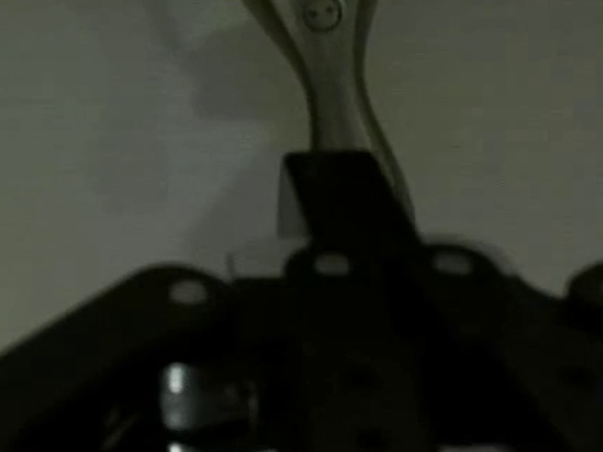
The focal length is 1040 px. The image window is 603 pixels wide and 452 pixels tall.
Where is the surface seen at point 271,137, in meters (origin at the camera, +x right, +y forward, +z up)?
(-0.012, 0.423, 0.036)

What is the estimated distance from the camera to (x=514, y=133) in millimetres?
428

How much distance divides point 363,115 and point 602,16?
17.7cm

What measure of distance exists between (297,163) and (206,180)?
26.4 cm

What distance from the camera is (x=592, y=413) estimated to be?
0.325 feet

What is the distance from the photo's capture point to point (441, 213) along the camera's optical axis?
431 mm

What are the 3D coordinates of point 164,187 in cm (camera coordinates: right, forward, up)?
(-5.6, 42.3, 1.6)

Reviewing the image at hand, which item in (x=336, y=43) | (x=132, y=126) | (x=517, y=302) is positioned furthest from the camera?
(x=132, y=126)

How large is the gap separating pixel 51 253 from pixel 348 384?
34.0cm

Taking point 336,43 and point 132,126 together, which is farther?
point 132,126

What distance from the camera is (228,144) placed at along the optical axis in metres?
0.423

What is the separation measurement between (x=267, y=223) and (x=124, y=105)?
7.6cm

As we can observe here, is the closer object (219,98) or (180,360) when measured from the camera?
(180,360)

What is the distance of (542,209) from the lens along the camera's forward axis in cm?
43.1

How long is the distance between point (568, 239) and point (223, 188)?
0.451 ft

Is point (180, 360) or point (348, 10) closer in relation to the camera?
point (180, 360)

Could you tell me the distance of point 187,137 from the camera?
422 mm

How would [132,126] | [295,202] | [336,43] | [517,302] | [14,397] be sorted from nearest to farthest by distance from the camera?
1. [14,397]
2. [517,302]
3. [295,202]
4. [336,43]
5. [132,126]

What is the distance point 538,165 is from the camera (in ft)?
1.411

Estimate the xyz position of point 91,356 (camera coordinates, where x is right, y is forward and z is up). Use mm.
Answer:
(-22, 108, -14)

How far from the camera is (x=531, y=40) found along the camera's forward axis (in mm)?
425

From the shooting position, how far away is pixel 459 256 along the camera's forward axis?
13.4cm

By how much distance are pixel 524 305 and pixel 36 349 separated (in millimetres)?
56
